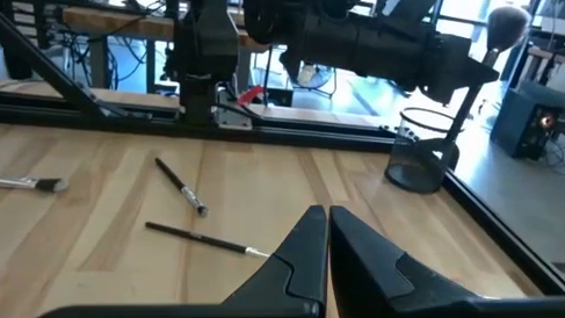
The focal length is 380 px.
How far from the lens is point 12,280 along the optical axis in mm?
298

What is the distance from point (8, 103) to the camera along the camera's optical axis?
56.2 cm

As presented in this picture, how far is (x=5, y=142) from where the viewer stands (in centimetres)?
48.8

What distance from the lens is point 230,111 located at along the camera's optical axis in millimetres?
609

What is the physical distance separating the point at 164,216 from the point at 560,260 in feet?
7.052

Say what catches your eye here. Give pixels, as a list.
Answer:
- black mesh cup (422, 164)

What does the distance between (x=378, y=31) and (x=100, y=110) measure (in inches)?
15.85

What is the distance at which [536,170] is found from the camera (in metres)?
2.850

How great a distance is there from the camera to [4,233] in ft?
1.121

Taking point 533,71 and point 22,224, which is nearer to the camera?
point 22,224

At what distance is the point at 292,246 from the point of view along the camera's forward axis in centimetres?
7.8

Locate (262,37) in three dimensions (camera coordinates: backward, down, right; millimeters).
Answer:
(-393, -126, -20)

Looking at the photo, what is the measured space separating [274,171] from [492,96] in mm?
4119

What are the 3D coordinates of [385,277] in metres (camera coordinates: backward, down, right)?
(-0.065, 0.021, 0.018)

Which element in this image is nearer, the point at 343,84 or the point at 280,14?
the point at 280,14

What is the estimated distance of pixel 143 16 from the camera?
1.466m

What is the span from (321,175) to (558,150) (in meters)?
3.401

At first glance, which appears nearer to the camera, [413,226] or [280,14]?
[280,14]
